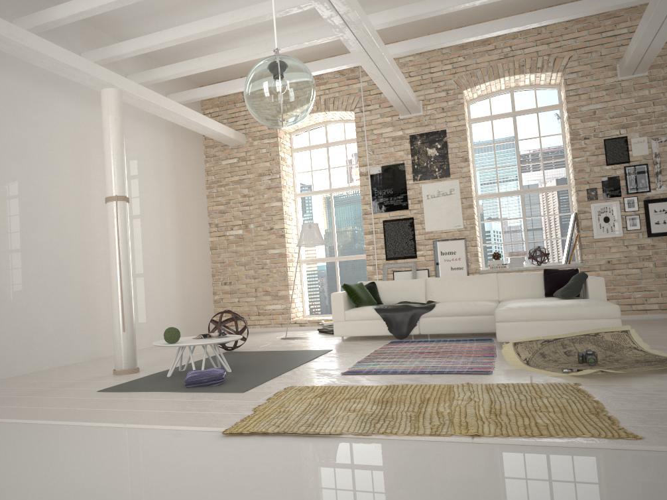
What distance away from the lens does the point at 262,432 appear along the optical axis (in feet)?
11.1

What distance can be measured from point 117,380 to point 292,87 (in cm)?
347

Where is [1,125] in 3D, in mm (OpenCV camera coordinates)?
(-3854, -1461, 6447)

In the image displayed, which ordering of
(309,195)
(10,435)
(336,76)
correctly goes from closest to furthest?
(10,435) < (336,76) < (309,195)

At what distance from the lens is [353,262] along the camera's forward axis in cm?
1099

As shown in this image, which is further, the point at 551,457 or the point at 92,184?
the point at 92,184

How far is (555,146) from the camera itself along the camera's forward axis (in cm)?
1010

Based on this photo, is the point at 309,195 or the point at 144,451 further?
the point at 309,195

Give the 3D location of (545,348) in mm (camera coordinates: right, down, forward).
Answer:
(1851, 867, 5521)

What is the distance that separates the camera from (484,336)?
25.8 feet

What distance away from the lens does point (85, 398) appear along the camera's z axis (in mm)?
4708

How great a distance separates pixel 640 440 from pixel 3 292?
20.1 feet

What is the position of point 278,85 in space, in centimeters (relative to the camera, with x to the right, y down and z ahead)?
(-36, -108, 384)

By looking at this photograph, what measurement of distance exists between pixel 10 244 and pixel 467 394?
207 inches

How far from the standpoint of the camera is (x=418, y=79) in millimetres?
10042

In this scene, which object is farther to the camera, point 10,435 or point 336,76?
point 336,76

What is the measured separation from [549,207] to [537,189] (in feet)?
1.15

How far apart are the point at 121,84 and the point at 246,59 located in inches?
76.4

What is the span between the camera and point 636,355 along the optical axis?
5.55m

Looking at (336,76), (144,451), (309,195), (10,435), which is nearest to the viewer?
(144,451)

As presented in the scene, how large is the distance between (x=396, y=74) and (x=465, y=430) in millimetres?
5739

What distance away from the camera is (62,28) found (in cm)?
759

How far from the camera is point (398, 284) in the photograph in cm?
874
